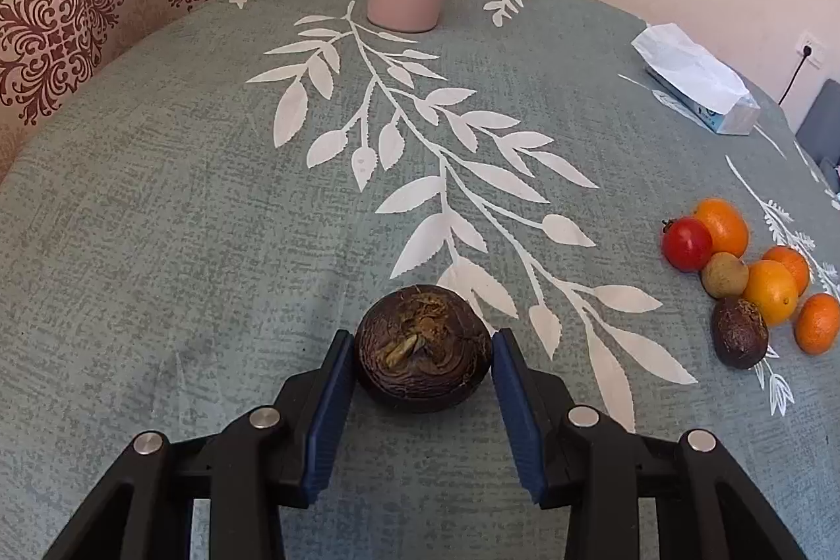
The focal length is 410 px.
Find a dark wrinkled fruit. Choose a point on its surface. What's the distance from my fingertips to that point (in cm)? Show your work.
Where the fingertips would meet: at (422, 342), depth ≈ 13.1 cm
Dark wrinkled fruit: at (423, 348), depth ≈ 10.7 cm
Ahead = object depth - fingertip depth = 10.7 - 13.1 = -2.4 cm
Right of the fingertips ≈ 0.0 cm
Down from the fingertips ≈ -0.5 cm
Distance = √(ahead² + right² + down²) = √((-2.4)² + 0.0² + (-0.5)²) = 2.5 cm
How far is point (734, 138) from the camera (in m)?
0.326
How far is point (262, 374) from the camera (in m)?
0.117
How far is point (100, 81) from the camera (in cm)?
17.8
